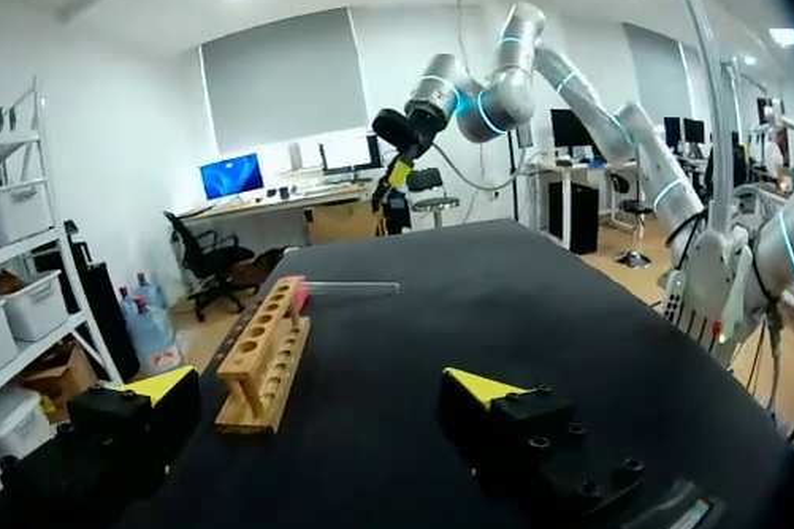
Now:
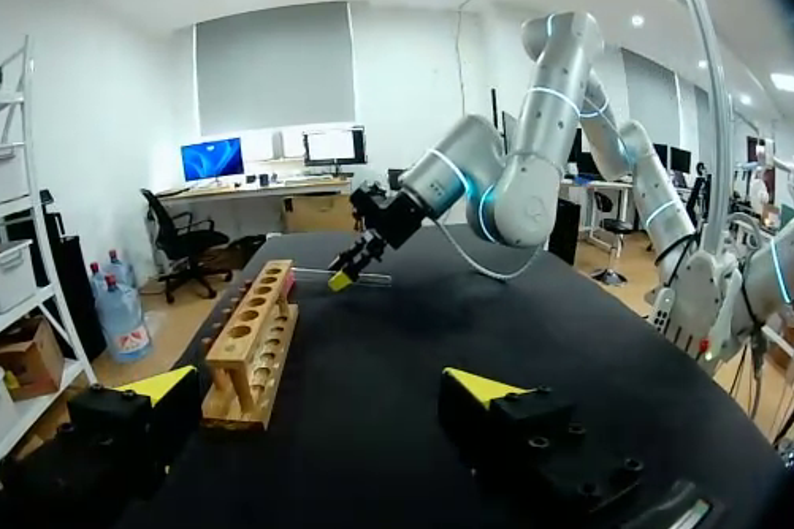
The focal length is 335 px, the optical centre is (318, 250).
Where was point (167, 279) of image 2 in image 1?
[196, 297]
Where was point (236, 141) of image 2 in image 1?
[254, 157]
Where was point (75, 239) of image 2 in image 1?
[102, 266]
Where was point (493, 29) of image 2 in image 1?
[493, 19]
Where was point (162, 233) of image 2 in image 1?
[188, 253]
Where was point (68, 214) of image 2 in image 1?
[94, 242]
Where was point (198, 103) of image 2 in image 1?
[213, 122]
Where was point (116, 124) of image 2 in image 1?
[133, 150]
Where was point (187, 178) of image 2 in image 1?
[209, 197]
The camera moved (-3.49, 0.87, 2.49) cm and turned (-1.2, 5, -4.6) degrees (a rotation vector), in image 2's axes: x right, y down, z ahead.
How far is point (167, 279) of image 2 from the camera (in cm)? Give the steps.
In image 1: (196, 297)
Lens distortion: too large to triangulate
Depth by eye ≈ 260.5 cm
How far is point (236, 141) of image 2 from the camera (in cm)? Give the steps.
In image 1: (254, 157)
Lens distortion: small
Without the rotation = (254, 157) rotated by (1.2, -5, 4.6) degrees = (231, 141)
Disparity in x = 231 - 236 = -5 px, too small to triangulate
Depth by eye ≈ 283.1 cm
